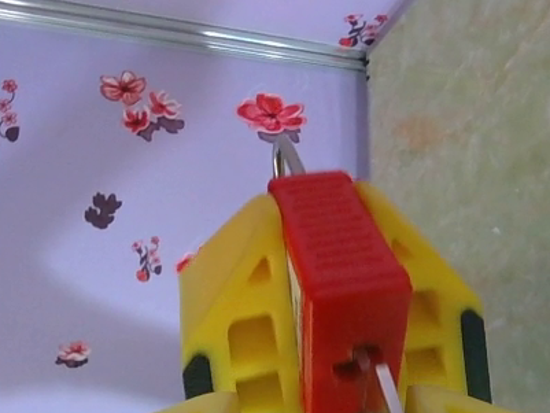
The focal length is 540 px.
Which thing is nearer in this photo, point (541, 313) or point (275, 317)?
point (275, 317)

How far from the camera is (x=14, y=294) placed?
2.560ft

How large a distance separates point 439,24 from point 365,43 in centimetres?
27.9

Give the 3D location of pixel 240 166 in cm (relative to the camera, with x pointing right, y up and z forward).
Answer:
(-5.5, 6.5, 88.5)

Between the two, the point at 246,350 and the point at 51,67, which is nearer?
the point at 246,350

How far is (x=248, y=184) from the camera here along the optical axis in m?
0.88

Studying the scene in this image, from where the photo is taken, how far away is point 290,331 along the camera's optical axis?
117 mm

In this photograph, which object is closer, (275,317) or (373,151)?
(275,317)

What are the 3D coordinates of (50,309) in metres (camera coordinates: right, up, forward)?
(-0.321, -0.147, 0.786)

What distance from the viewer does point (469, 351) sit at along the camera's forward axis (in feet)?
0.40

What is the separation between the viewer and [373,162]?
813 millimetres

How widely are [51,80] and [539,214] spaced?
72.3 cm

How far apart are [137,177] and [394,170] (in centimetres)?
39.4

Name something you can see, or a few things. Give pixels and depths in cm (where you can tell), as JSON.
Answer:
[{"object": "key", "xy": [391, 401]}, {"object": "padlock", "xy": [336, 272], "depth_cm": 9.9}]

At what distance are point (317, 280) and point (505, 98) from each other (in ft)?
1.55

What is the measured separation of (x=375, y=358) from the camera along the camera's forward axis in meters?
0.11

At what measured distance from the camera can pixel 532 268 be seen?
0.45m

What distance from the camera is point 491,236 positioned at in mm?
507
